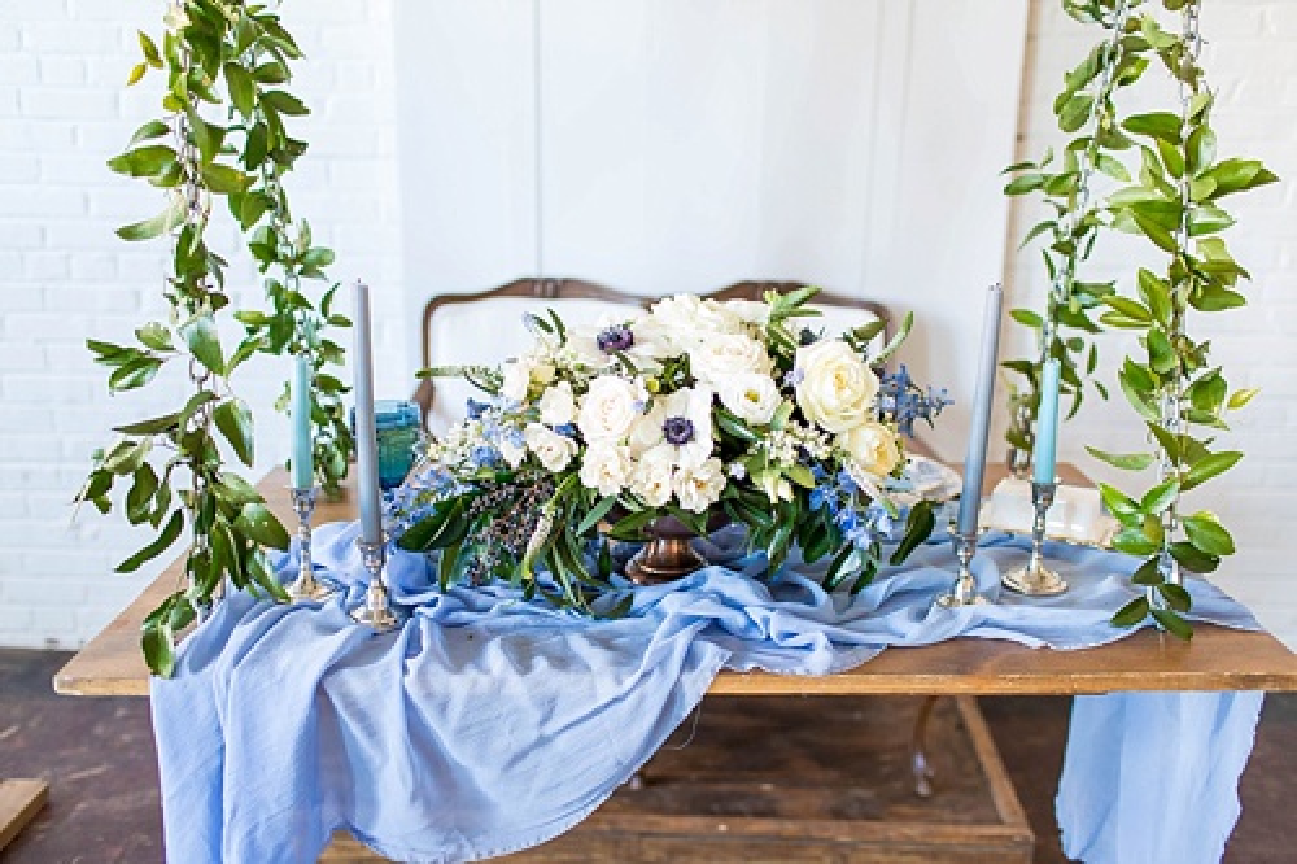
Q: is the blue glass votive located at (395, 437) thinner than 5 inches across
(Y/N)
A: Y
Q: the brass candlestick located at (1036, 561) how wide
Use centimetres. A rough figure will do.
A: around 7 centimetres
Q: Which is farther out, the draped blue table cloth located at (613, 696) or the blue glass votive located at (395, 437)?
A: the blue glass votive
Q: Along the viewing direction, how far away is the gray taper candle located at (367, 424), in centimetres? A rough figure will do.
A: around 189 centimetres
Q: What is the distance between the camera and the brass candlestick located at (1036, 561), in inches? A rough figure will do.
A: around 82 inches
